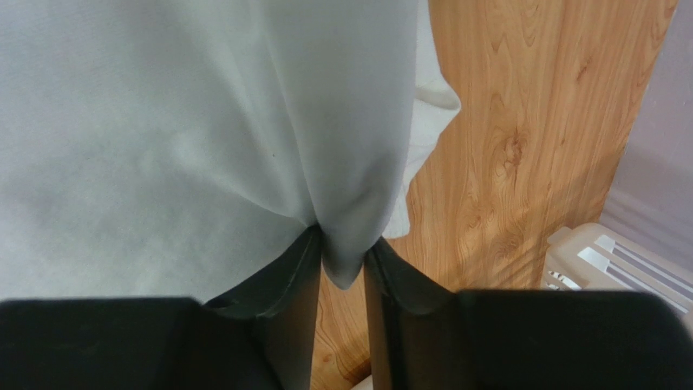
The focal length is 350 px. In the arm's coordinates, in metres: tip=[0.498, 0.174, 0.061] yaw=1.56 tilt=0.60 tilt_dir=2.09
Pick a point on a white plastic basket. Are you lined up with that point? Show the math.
White plastic basket: at (597, 260)
Going straight down, the gripper lands at: (308, 198)
Gap right in the image ≈ 0.236 m
Gap up in the image ≈ -0.115 m
Image right, in the arm's axes = (cos(yaw), sin(yaw)) = (cos(1.56), sin(1.56)) = (0.011, 1.000)
Image up, in the arm's axes = (-sin(yaw), cos(yaw)) = (-1.000, 0.011)
Move = gap right × image right + gap up × image up = 0.236 × (0.011, 1.000) + (-0.115) × (-1.000, 0.011) = (0.118, 0.235) m
Goal = tip + move = (0.498, 0.174) + (0.118, 0.235) = (0.616, 0.409) m
Distance to move = √(0.118² + 0.235²) = 0.263 m
Lined up (within 0.02 m)? 0.263 ≥ 0.02, so no
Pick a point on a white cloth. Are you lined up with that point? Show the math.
White cloth: at (206, 115)
Going straight down, the gripper lands at: (308, 198)
Gap right in the image ≈ -0.039 m
Gap up in the image ≈ 0.053 m
Image right, in the arm's axes = (cos(yaw), sin(yaw)) = (cos(1.56), sin(1.56)) = (0.011, 1.000)
Image up, in the arm's axes = (-sin(yaw), cos(yaw)) = (-1.000, 0.011)
Move = gap right × image right + gap up × image up = -0.039 × (0.011, 1.000) + 0.053 × (-1.000, 0.011) = (-0.053, -0.038) m
Goal = tip + move = (0.498, 0.174) + (-0.053, -0.038) = (0.445, 0.136) m
Distance to move = √((-0.053)² + (-0.038)²) = 0.065 m
Lined up (within 0.02 m)? 0.065 ≥ 0.02, so no
